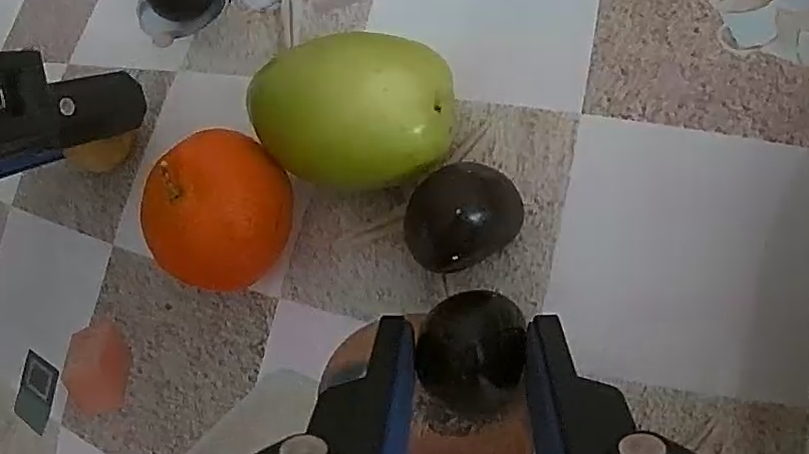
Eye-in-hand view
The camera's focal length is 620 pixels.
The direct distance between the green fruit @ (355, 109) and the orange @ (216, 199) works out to 39 mm.
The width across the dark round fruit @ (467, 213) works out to 26 mm.
